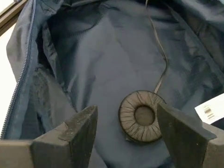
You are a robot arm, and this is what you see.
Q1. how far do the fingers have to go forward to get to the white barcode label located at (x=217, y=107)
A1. 11.1cm

